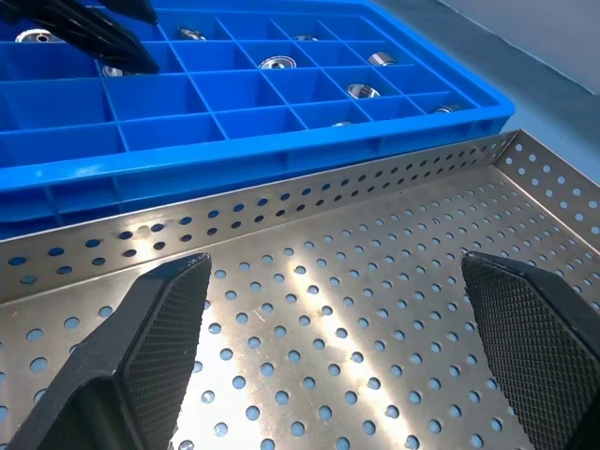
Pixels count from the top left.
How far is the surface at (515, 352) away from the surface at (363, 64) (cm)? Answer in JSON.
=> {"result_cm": 35.2}
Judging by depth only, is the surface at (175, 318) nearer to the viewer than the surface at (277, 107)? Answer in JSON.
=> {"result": true}
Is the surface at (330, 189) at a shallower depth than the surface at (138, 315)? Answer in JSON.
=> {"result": false}
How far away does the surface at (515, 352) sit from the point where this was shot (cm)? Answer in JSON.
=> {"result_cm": 7.7}
